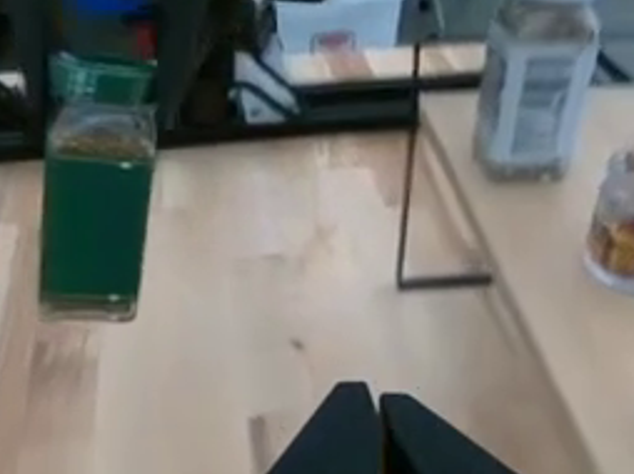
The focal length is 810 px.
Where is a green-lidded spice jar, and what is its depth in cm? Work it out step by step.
Location: (98, 205)
Edge pixels: (90, 314), (106, 60)
Apparent span = √((106 - 90)² + (314 - 60)²) = 255 px
Physical span ≈ 10.4 cm
Depth = focal length · physical span / apparent span = 810 · 10.4 / 255 = 33.0 cm
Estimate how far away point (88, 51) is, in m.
0.315
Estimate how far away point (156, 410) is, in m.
0.495
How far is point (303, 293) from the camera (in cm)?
58.1
